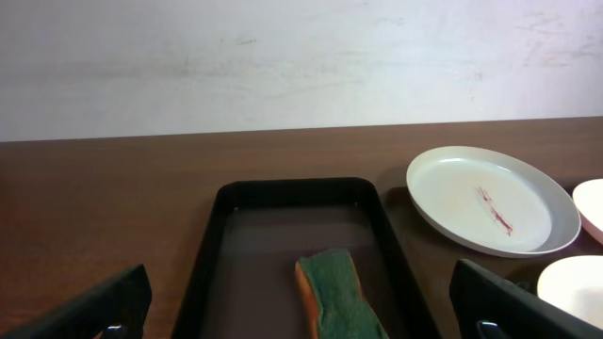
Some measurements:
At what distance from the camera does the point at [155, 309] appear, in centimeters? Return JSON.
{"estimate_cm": 27.3}
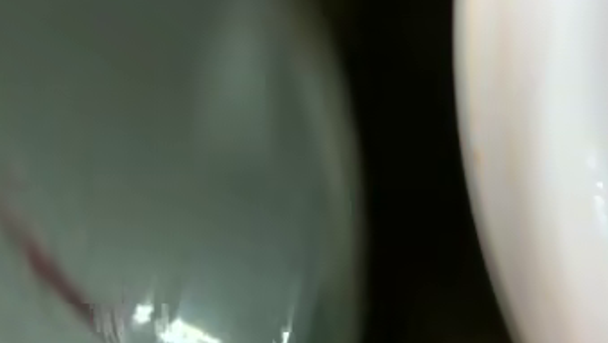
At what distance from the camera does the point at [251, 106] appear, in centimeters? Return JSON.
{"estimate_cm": 9.3}
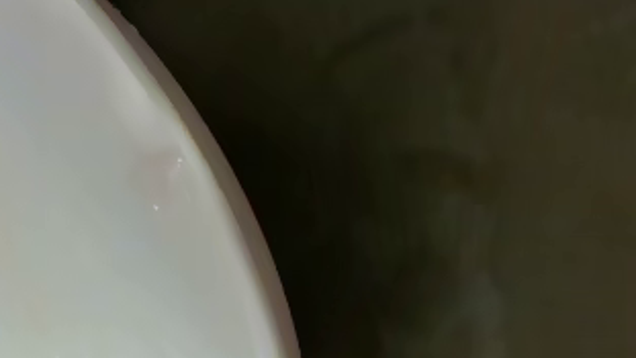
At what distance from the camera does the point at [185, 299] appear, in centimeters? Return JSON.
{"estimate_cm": 10.1}
